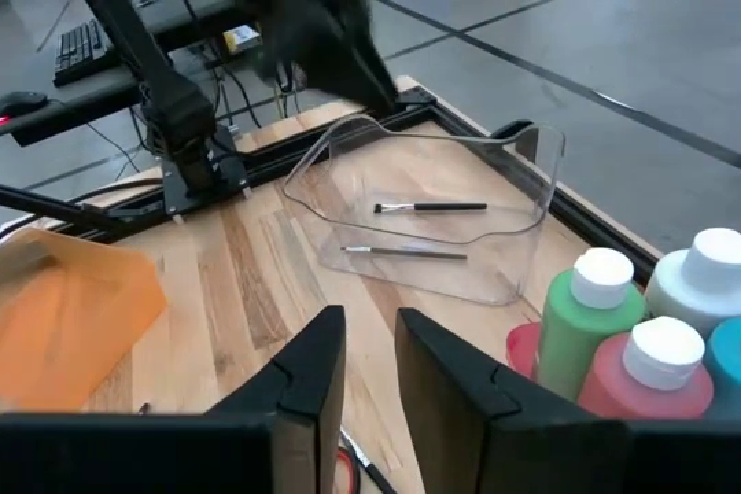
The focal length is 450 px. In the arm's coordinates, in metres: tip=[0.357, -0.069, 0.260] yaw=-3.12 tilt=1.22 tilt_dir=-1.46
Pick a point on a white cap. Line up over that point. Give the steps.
White cap: at (663, 354)
Where the gripper would land: below the image
Gap right in the image ~ 0.116 m
Gap up in the image ~ 0.049 m
Image right, in the arm's axes = (cos(yaw), sin(yaw)) = (cos(-3.12), sin(-3.12)) = (-1.000, -0.022)
Image up, in the arm's axes = (-sin(yaw), cos(yaw)) = (0.022, -1.000)
Move = gap right * image right + gap up * image up = 0.116 * (-1.000, -0.022) + 0.049 * (0.022, -1.000) = (-0.115, -0.052) m
Target = tip + move = (0.357, -0.069) + (-0.115, -0.052) = (0.242, -0.121) m
Length of the move = sqrt((-0.115)**2 + (-0.052)**2) = 0.126 m
Lined up to begin with (within 0.02 m)? 0.126 >= 0.02, so no
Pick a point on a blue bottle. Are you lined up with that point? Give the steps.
Blue bottle: at (736, 356)
Where the gripper would land: below the image
Gap right in the image ~ 0.160 m
Gap up in the image ~ 0.059 m
Image right, in the arm's axes = (cos(yaw), sin(yaw)) = (cos(-3.12), sin(-3.12)) = (-1.000, -0.022)
Image up, in the arm's axes = (-sin(yaw), cos(yaw)) = (0.022, -1.000)
Move = gap right * image right + gap up * image up = 0.160 * (-1.000, -0.022) + 0.059 * (0.022, -1.000) = (-0.159, -0.063) m
Target = tip + move = (0.357, -0.069) + (-0.159, -0.063) = (0.198, -0.132) m
Length of the move = sqrt((-0.159)**2 + (-0.063)**2) = 0.171 m
Lined up (within 0.02 m)? 0.171 >= 0.02, so no
